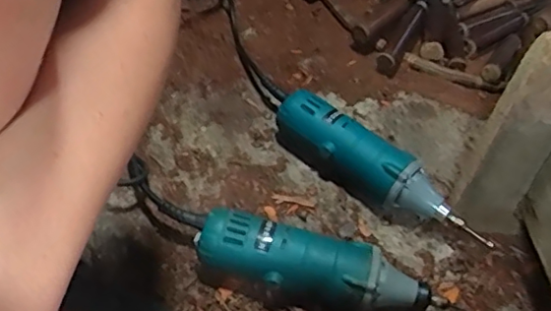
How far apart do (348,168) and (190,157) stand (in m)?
0.160

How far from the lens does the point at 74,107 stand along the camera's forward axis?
0.246m

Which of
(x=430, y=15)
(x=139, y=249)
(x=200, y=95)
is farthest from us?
(x=430, y=15)

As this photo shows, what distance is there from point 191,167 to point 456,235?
0.877ft

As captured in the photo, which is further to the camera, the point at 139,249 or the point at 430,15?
the point at 430,15

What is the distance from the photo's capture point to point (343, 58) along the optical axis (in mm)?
694

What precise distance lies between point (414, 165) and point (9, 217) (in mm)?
395

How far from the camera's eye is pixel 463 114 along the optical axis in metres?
0.668

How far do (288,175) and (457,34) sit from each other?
30.8 centimetres

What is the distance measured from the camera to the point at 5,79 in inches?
8.03

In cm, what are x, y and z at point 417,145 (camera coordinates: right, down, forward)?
(15.5, -1.1, 62.3)

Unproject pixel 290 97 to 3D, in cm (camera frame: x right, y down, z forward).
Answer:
(1.6, -5.9, 59.2)

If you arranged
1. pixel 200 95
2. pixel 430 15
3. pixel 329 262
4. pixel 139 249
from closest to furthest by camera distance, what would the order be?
pixel 329 262, pixel 139 249, pixel 200 95, pixel 430 15

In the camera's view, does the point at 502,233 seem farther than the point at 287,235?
Yes

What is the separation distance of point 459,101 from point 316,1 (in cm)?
23.1

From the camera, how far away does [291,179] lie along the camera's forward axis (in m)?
0.578

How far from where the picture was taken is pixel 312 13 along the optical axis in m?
0.749

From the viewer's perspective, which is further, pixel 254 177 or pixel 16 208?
pixel 254 177

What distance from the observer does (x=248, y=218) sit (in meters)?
0.483

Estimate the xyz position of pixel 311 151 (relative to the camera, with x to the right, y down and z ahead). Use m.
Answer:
(0.036, -0.004, 0.581)

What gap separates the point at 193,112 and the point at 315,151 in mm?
142

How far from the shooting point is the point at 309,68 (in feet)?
2.229

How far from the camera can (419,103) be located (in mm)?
666
